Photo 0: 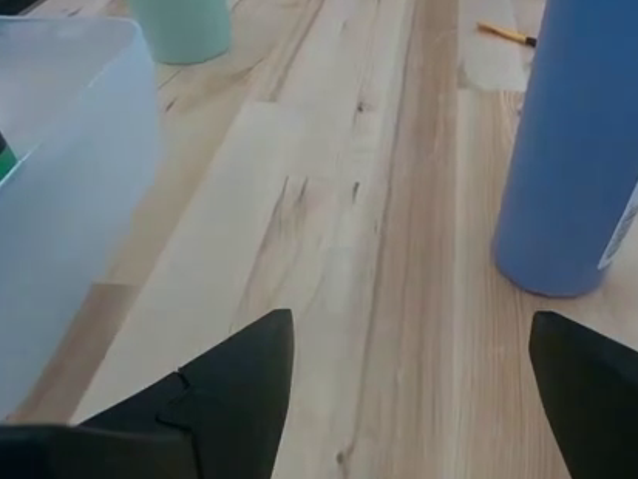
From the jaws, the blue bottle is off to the right as seen in the photo.
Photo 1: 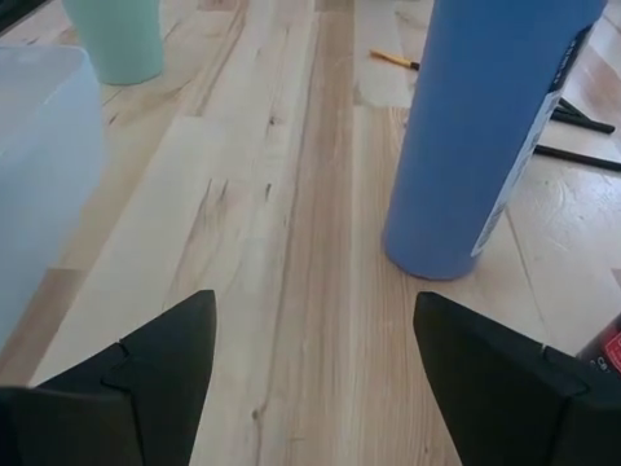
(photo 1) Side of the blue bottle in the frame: right.
